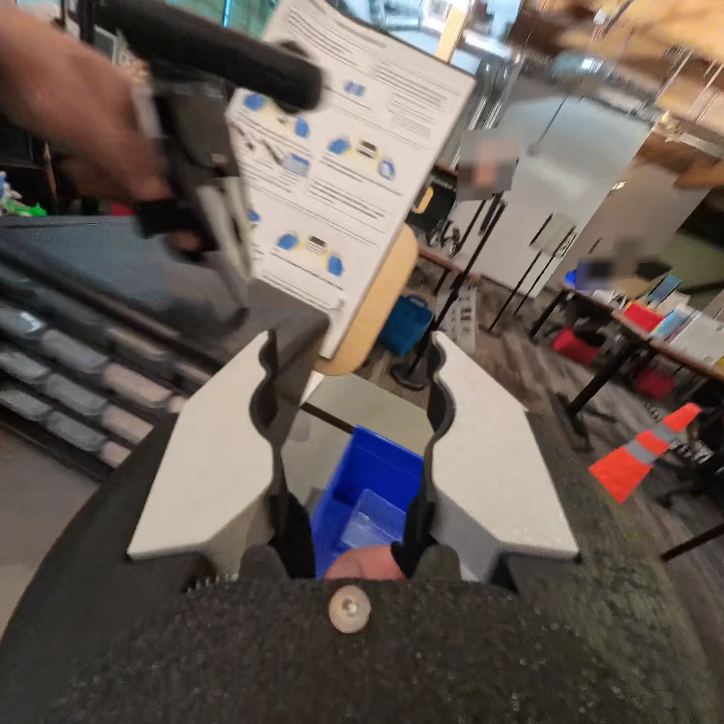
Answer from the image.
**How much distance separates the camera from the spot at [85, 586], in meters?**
0.054 meters

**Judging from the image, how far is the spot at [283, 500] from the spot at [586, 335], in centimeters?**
479.7 centimeters

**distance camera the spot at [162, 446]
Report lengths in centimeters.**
8.0 centimeters

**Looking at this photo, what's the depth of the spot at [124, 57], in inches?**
51.0 inches

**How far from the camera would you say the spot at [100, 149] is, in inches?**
8.5 inches

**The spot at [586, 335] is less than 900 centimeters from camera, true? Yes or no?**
Yes

